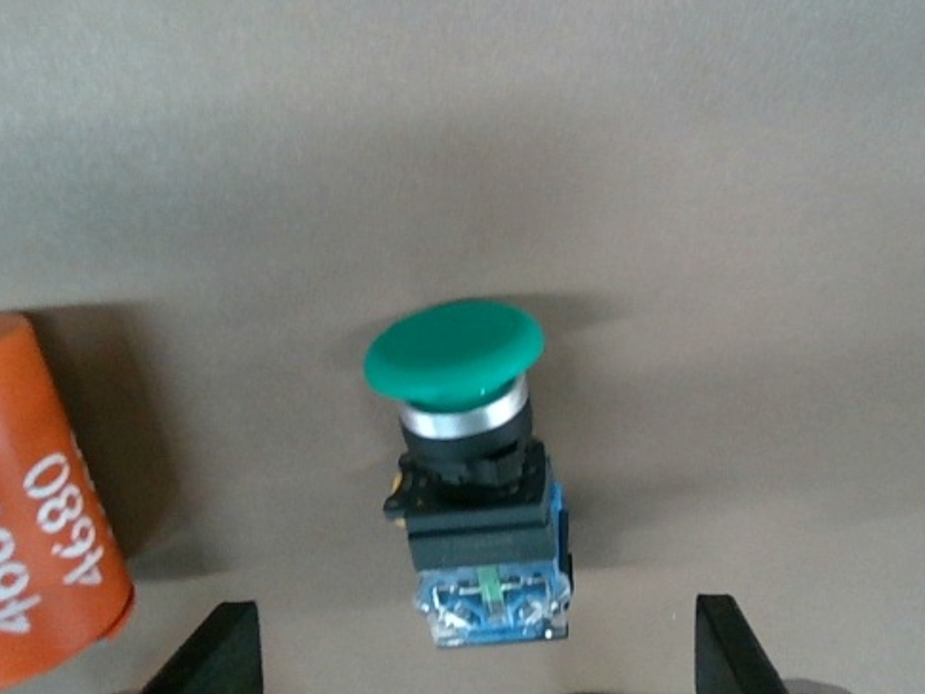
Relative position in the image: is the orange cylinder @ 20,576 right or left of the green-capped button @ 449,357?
Left.

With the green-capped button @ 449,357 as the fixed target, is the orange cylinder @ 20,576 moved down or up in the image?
Up.

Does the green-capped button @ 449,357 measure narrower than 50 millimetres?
Yes.

